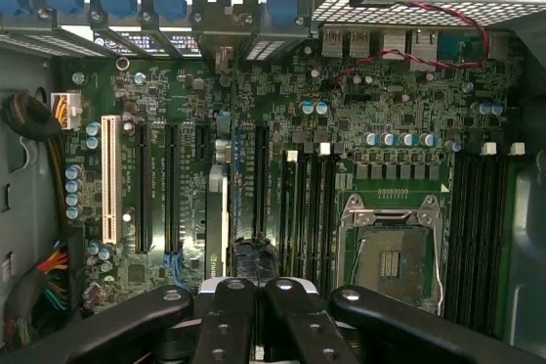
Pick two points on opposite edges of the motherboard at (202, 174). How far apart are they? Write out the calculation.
Real size ≈ 27.3 cm
Opposite edges: (67, 173), (454, 177)
Size in the image = √((454 − 67)² + (177 − 173)²) = 387 px
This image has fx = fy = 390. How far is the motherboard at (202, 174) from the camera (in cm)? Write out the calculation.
Distance = focal length × real size / size in the image = 390 × 27.3 / 387 = 27.5 cm
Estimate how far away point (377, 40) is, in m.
0.248
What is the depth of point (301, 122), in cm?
26.8
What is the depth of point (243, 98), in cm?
26.7
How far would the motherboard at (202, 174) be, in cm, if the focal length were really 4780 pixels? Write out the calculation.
Distance = focal length × real size / size in the image = 4780 × 27.3 / 387 = 337.2 cm
